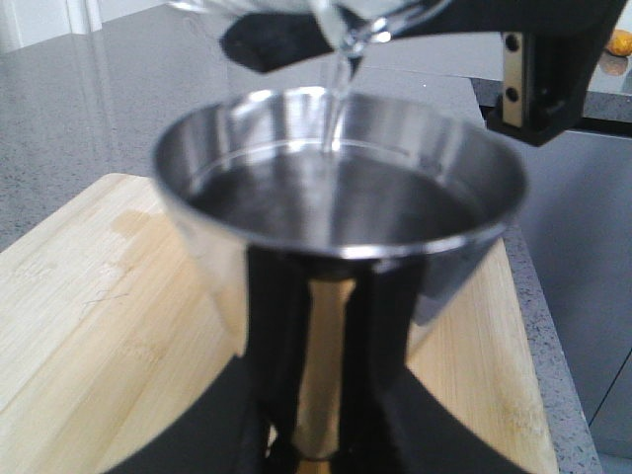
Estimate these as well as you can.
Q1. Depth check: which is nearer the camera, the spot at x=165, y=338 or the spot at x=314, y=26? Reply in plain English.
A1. Of the spot at x=165, y=338 and the spot at x=314, y=26, nearest the camera position is the spot at x=314, y=26.

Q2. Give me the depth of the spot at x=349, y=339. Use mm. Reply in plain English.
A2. The distance between the lens and the spot at x=349, y=339 is 63 mm.

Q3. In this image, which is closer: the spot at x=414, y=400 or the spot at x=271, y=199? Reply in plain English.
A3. Depth-wise, of the spot at x=414, y=400 and the spot at x=271, y=199, the nearer is the spot at x=414, y=400.

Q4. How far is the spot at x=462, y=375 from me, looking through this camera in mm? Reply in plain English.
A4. The distance from the camera to the spot at x=462, y=375 is 212 mm.

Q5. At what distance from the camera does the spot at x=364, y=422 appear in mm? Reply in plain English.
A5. Along the camera's viewing axis, the spot at x=364, y=422 is 77 mm out.

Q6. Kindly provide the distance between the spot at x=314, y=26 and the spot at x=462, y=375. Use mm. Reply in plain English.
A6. The segment joining the spot at x=314, y=26 and the spot at x=462, y=375 has a length of 174 mm.

